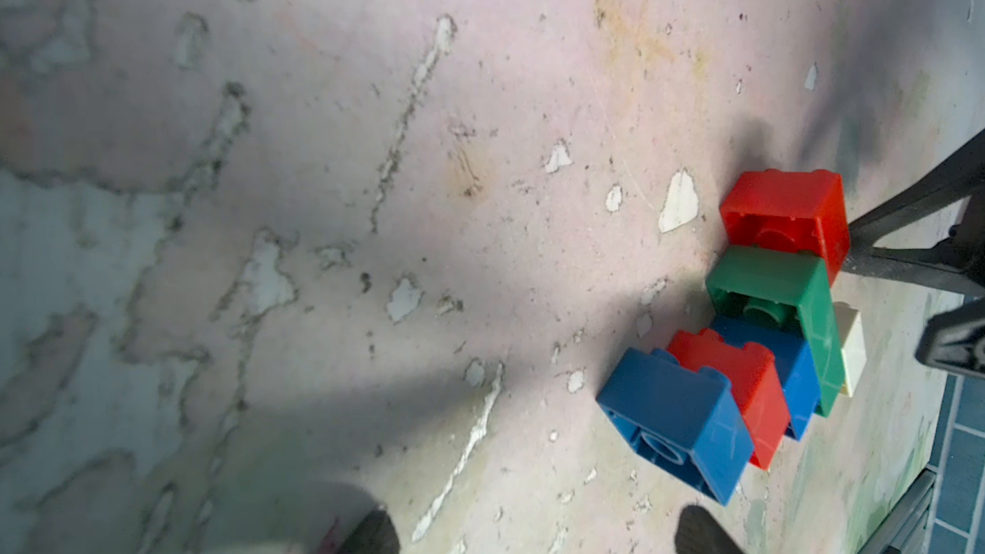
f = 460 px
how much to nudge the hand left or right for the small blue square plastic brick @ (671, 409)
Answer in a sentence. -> In the left-right direction, the small blue square plastic brick @ (671, 409) is displaced from the claw by 36 mm right.
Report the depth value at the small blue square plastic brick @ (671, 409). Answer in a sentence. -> In this image, the depth of the small blue square plastic brick @ (671, 409) is roughly 122 mm.
